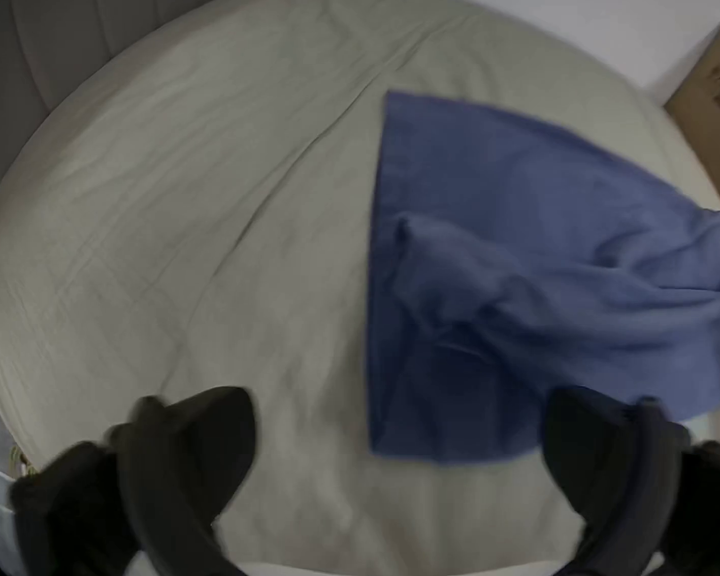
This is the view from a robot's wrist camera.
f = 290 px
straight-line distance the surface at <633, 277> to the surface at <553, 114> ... 0.227 m
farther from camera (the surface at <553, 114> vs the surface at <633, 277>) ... the surface at <553, 114>
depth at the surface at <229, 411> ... 0.079 m
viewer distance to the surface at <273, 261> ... 0.165 m
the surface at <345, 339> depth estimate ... 0.149 m
